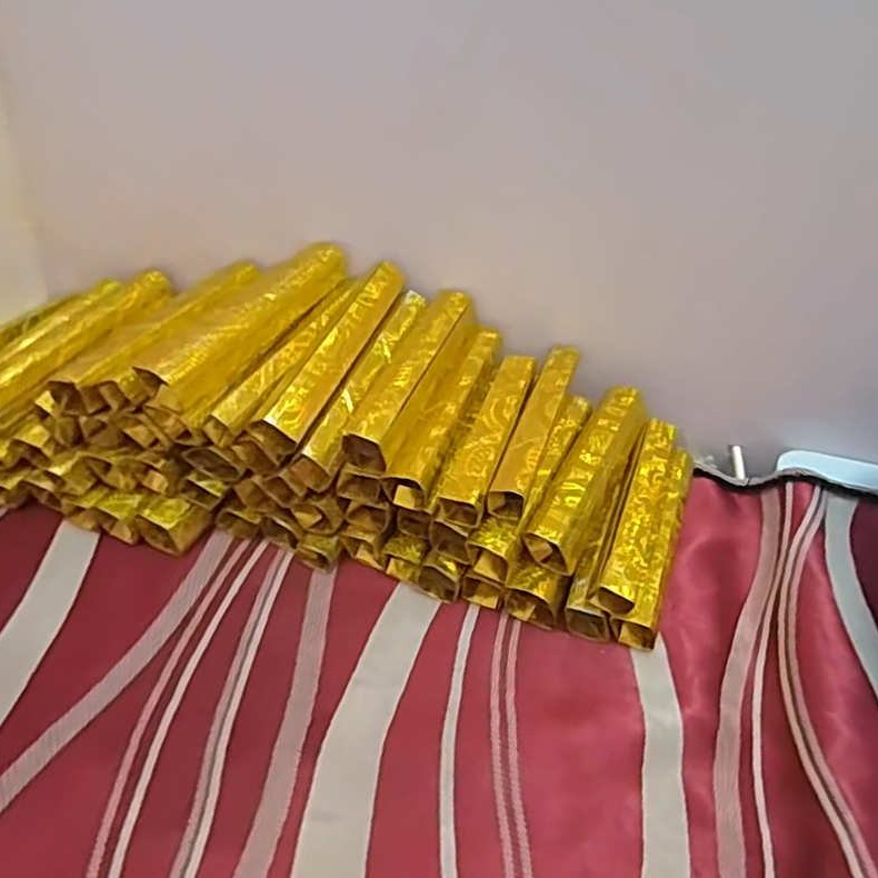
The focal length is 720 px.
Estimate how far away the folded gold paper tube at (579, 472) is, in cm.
39.0
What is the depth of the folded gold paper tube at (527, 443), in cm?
38.8
